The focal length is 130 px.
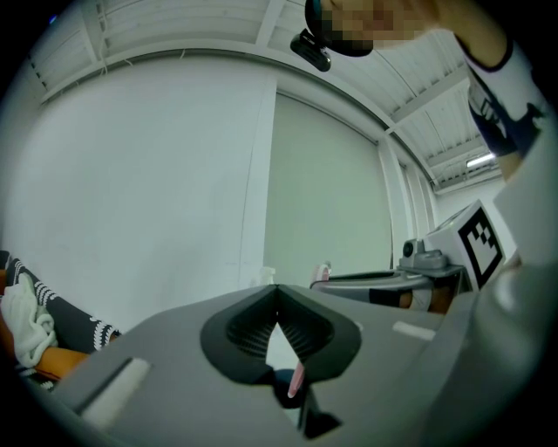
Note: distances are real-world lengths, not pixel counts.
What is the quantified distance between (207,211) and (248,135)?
440 millimetres

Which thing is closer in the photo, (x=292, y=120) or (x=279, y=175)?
(x=279, y=175)

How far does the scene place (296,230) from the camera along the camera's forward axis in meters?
0.789

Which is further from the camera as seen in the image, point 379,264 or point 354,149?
point 354,149

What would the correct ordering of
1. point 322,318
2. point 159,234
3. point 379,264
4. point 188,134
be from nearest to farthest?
point 322,318 < point 159,234 < point 188,134 < point 379,264

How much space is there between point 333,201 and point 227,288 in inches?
34.51

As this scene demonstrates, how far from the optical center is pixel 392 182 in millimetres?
1245

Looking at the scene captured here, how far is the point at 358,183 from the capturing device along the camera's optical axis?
109.3 cm

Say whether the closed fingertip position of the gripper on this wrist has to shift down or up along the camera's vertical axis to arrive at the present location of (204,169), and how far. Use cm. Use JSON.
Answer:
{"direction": "up", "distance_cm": 28.0}

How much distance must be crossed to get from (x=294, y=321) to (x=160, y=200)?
2.010 feet

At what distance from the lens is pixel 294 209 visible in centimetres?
80.3

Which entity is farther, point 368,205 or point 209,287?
point 368,205

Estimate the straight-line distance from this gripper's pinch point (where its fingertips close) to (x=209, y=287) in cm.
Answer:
46.4

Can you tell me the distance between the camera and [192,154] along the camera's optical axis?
1.603ft

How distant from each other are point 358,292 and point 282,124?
115.3cm

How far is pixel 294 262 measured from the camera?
751 millimetres

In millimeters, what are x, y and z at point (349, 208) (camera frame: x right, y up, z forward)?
(567, 116, 988)

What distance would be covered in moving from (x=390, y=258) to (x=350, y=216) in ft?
2.599

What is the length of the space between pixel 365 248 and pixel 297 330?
119.2 cm

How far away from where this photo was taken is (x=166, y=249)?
0.401 meters

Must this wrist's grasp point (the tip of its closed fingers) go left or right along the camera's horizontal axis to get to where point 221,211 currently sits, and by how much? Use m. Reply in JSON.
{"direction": "left", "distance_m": 0.235}

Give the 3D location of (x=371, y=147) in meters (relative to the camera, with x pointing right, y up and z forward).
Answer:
(1.201, 0.967, 1.362)

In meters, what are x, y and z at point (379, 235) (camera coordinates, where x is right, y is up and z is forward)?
(0.991, -0.126, 1.111)

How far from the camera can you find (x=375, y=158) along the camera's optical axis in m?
1.337

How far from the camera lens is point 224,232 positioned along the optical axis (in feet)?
1.602

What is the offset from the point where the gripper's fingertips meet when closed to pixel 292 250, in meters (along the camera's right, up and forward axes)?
(0.071, -0.109, 0.649)

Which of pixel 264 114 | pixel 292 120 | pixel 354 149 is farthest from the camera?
pixel 354 149
